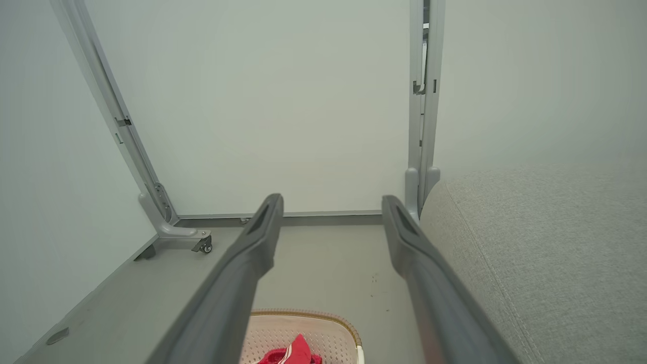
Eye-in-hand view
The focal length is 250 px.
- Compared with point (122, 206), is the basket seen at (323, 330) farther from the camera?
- no
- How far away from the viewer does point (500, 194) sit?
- Around 40.4 centimeters.
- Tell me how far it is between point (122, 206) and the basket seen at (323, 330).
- Looks like 76.2 centimeters.
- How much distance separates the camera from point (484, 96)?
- 67.5 centimeters or so.
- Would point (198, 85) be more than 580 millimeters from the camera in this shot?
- yes
